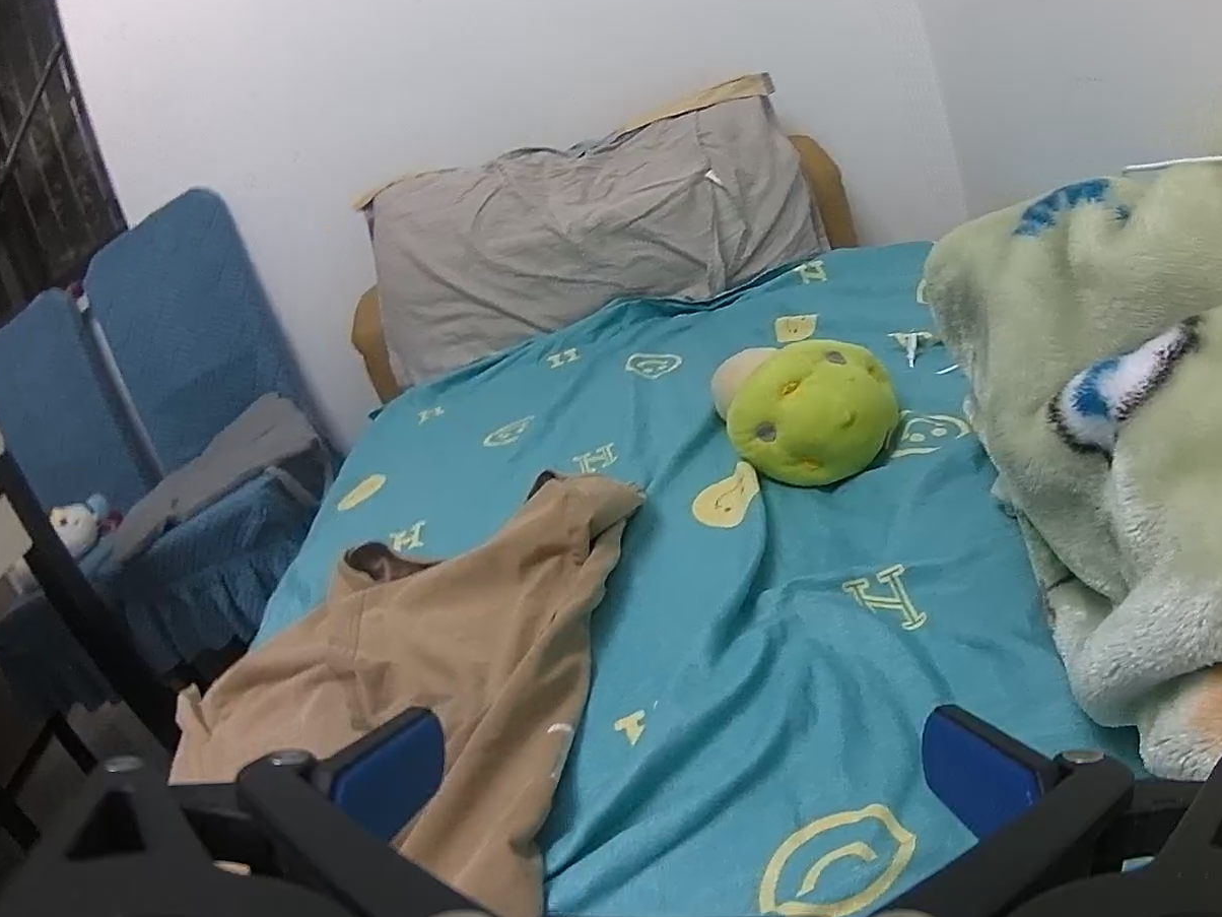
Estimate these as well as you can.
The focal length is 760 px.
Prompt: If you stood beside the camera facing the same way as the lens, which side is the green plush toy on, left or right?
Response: Right

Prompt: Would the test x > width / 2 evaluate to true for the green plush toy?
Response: Yes

